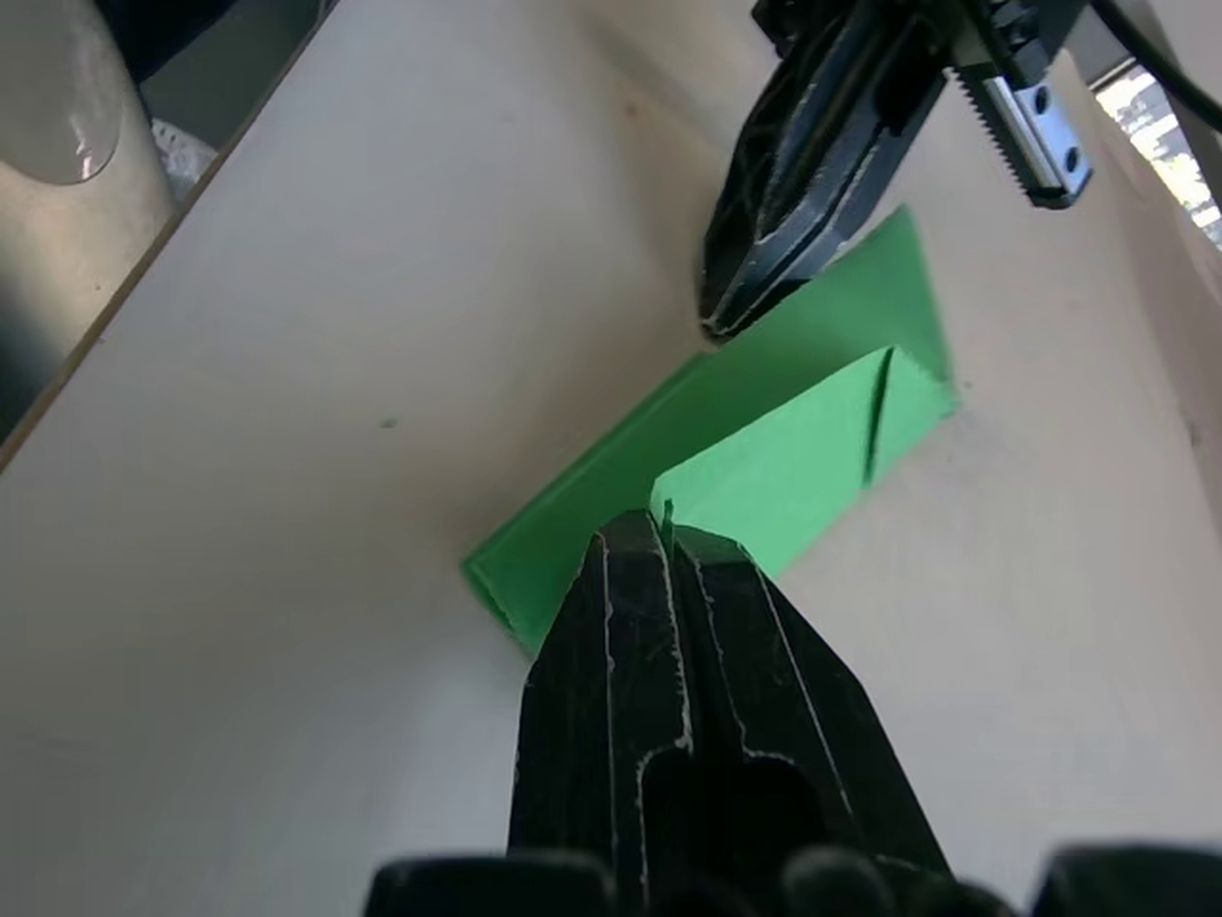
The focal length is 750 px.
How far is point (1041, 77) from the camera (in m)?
0.152
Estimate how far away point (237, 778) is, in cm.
8.4
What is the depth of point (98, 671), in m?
0.081
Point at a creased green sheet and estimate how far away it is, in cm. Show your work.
Position in the image: (791, 463)
Endpoints: (671, 379), (812, 541)
Size in pixels = sqrt((812 - 671)**2 + (541 - 379)**2) = 215 px
True size ~ 4.2 cm
Distance from the camera = focal length * true size / size in pixels = 750 * 4.2 / 215 = 14.7 cm
